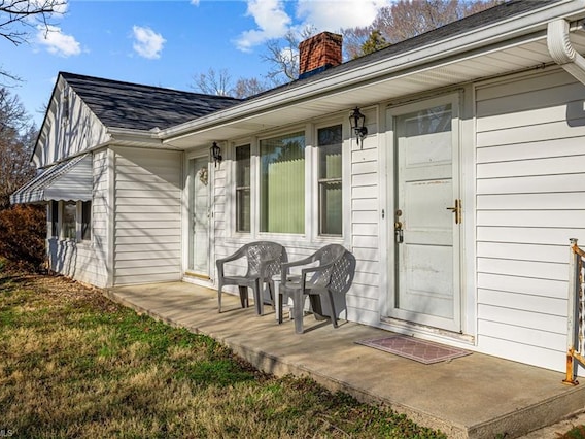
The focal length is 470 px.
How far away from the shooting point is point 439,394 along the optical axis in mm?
3004

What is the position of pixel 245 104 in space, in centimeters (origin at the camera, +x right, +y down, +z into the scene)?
(-55, -136, 561)

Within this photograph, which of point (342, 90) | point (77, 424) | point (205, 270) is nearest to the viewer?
point (77, 424)

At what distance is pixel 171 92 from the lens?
11.2 m

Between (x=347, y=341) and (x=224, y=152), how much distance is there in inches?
158

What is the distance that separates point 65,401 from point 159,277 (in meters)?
4.99

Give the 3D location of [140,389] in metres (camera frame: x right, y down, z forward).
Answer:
(-1.16, 1.30, 3.64)

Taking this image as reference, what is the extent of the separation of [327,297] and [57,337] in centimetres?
296

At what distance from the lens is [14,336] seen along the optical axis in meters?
5.20

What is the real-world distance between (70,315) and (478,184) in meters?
5.25

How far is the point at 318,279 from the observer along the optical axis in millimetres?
5200

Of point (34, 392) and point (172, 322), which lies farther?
point (172, 322)

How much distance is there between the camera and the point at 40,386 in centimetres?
372

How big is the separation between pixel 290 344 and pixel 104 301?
4.05 meters

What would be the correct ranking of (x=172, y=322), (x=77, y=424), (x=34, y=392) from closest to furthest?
(x=77, y=424), (x=34, y=392), (x=172, y=322)

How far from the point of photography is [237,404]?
10.8 feet

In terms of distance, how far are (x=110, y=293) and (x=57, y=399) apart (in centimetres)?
406

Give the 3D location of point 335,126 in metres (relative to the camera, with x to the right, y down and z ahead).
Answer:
(0.50, -1.08, 5.47)

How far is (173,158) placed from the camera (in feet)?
27.9

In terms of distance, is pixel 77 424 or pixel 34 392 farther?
pixel 34 392

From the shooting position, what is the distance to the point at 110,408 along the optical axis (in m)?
3.27

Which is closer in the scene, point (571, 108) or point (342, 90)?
point (571, 108)

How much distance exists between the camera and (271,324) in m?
5.16
